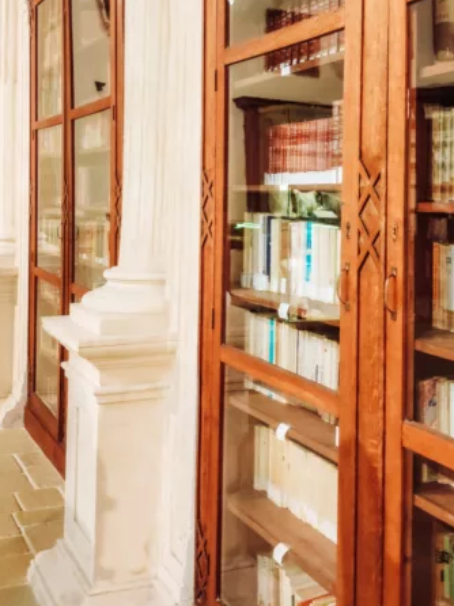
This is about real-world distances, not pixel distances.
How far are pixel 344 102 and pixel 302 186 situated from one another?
15.4 inches

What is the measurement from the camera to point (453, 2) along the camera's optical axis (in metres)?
1.57

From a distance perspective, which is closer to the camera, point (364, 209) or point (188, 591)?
point (364, 209)

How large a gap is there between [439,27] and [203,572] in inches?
70.9

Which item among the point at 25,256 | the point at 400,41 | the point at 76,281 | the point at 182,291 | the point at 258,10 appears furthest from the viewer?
the point at 25,256

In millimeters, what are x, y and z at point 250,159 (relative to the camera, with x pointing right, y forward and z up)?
(66, 2469, 400)

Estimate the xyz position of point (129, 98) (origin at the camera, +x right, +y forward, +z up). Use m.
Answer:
(-0.34, 3.11, 0.72)

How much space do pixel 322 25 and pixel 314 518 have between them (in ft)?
3.96

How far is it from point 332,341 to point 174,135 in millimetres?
1093

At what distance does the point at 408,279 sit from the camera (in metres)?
1.71

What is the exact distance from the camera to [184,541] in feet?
9.40

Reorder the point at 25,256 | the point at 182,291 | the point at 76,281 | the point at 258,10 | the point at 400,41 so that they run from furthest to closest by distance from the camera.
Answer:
the point at 25,256
the point at 76,281
the point at 182,291
the point at 258,10
the point at 400,41

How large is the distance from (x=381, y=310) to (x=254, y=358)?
0.71 meters

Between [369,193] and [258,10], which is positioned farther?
[258,10]

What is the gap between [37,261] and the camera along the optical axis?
508 centimetres

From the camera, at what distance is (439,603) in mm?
1774

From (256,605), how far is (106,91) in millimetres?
2223

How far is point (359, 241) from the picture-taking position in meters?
1.84

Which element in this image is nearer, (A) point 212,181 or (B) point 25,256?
(A) point 212,181

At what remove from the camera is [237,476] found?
8.56 feet

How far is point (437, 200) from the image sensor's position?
1669mm

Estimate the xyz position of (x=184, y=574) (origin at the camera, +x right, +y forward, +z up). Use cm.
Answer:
(-12, 287, -81)

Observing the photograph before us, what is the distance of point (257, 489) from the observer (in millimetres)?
2564
